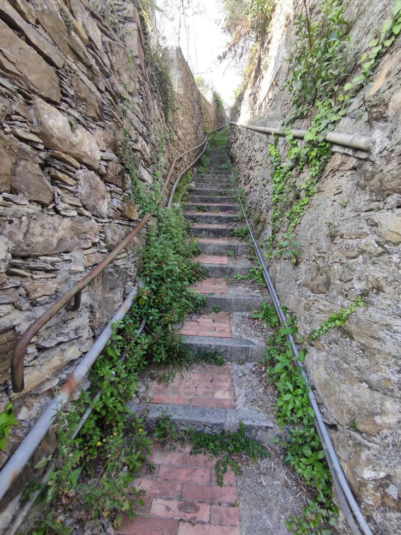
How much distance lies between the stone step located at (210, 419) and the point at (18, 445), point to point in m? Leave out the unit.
0.86

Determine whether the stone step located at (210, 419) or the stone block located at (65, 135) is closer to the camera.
stone block

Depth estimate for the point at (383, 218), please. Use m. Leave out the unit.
1.19

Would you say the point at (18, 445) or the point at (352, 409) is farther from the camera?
point at (352, 409)

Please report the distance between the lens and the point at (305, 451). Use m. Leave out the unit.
1.32

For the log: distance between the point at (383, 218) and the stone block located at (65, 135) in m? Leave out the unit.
1.45

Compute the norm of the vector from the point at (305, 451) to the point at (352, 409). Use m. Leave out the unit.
0.32

